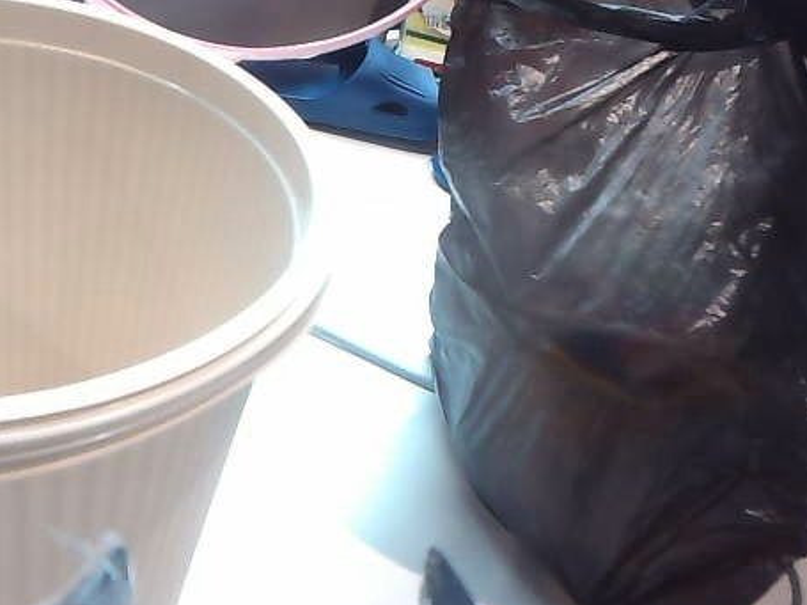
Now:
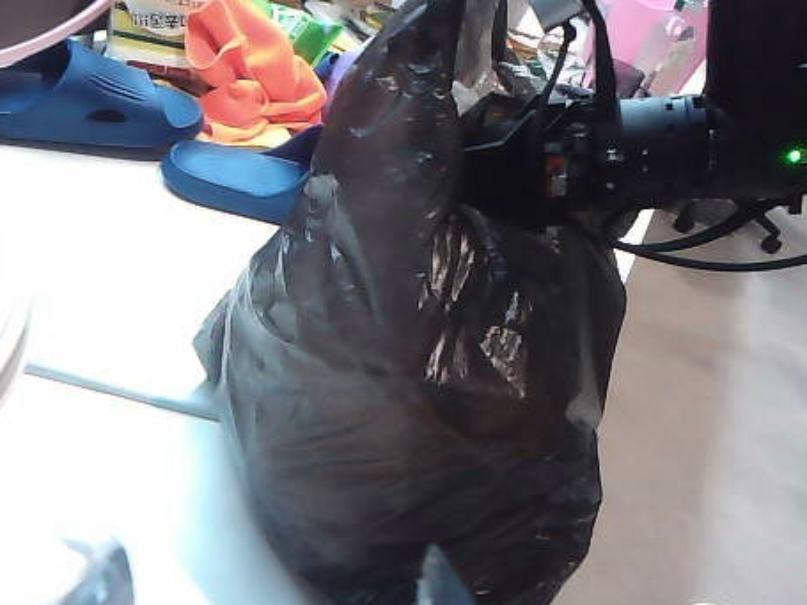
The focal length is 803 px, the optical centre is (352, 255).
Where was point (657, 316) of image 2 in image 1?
out of view
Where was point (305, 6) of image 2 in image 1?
hidden
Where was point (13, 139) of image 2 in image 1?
[307, 122]
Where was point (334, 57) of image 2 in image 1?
hidden
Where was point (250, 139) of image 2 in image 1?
hidden
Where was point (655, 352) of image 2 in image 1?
out of view
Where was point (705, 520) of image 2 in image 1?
out of view
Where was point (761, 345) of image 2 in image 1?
out of view
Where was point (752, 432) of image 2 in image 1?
out of view
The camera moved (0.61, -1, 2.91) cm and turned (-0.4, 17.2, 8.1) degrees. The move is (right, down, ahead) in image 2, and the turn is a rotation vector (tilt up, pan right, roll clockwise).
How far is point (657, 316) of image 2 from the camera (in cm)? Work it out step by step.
Match in image 1: out of view, so can't triangulate
Depth ≈ 240.4 cm
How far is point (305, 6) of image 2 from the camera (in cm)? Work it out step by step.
Match in image 1: hidden, so can't triangulate
Depth ≈ 125.2 cm
